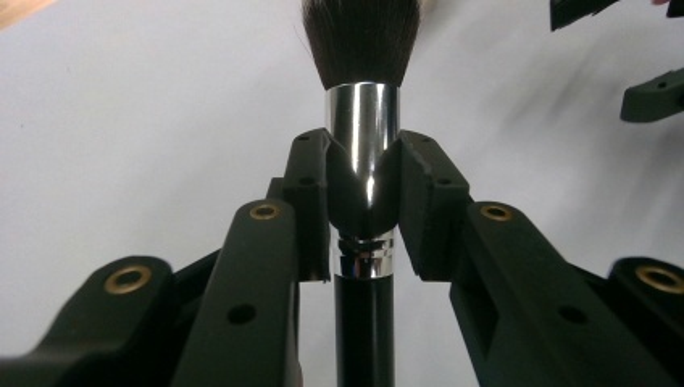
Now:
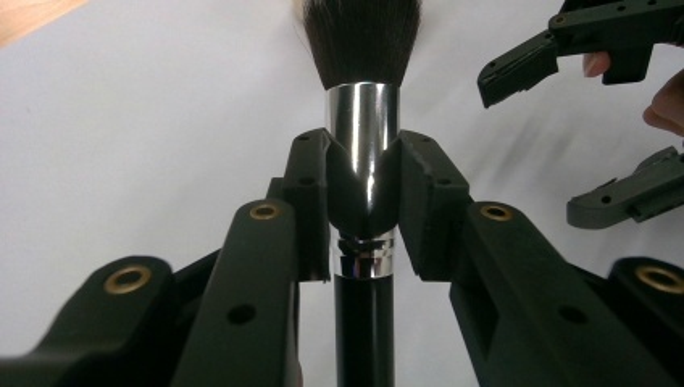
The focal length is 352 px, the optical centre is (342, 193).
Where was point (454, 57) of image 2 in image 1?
[484, 29]
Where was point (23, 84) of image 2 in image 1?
[62, 45]
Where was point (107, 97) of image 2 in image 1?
[142, 59]
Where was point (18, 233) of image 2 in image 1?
[63, 184]
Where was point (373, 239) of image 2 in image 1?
on the gripper
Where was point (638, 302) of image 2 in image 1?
on the gripper
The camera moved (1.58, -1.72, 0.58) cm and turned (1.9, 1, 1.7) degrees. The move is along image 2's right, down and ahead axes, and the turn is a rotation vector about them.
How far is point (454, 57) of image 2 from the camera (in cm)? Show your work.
Same point in image 1: (484, 29)
Lens distortion: small
Corrected for the turn = (484, 29) rotated by (-1.9, -1, -1.7) degrees = (470, 40)
Parallax in y = 40 − 57 = -17 px
Pixels from centre = 40 − 193 = -153 px
Depth = (focal length × move down − pixels from centre × move ahead) / parallax = (352 × (-1.72) − (-153) × 0.58) / (-17) = (-605.44 − (-88.74)) / (-17) = -516.7 / (-17) = 30.4 cm
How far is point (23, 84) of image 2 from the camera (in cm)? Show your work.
Same point in image 1: (62, 45)
Lens distortion: small
Corrected for the turn = (62, 45) rotated by (-1.9, -1, -1.7) degrees = (51, 65)
Parallax in x = 51 − 23 = 28 px
Pixels from centre = 51 − 342 = -291 px
Depth = (focal length × move right − pixels from centre × move ahead) / parallax = (352 × 1.58 − (-291) × 0.58) / 28 = (556.16 − (-168.78)) / 28 = 724.94 / 28 = 25.9 cm
